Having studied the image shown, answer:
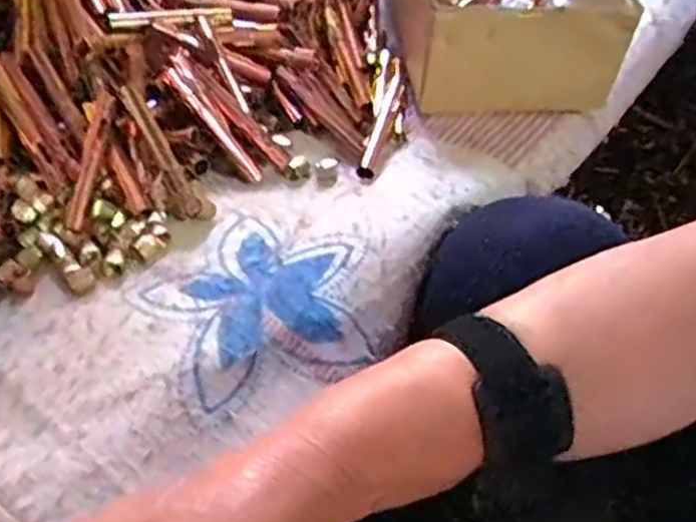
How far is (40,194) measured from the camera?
42.4 centimetres

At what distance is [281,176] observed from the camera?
1.582 feet

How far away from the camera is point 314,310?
385 mm

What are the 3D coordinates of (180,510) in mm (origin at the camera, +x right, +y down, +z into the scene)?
(-53, 79, 233)

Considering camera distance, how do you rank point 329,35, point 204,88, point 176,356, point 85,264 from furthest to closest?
point 329,35 → point 204,88 → point 85,264 → point 176,356

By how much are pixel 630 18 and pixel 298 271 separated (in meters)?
0.26

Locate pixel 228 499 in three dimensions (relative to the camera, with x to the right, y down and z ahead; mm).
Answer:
(-38, 76, 236)

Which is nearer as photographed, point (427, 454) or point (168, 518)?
point (168, 518)

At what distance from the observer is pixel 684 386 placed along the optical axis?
0.989 ft

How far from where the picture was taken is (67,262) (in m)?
0.41

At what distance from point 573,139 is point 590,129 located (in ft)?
0.07

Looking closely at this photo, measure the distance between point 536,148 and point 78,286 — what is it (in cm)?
29.6

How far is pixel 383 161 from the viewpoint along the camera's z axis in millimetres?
482

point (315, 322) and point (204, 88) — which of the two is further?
point (204, 88)

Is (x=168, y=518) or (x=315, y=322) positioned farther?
(x=315, y=322)

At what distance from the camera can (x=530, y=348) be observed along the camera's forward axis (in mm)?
290

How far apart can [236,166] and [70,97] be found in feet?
0.34

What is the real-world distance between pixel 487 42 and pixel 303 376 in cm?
24.4

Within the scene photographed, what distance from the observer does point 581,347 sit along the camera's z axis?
0.29 metres

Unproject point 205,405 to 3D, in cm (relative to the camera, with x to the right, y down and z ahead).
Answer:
(-6.8, 6.8, 35.2)

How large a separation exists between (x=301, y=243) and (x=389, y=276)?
52mm

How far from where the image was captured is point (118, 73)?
1.495 feet

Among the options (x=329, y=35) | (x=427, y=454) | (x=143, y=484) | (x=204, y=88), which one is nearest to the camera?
(x=427, y=454)
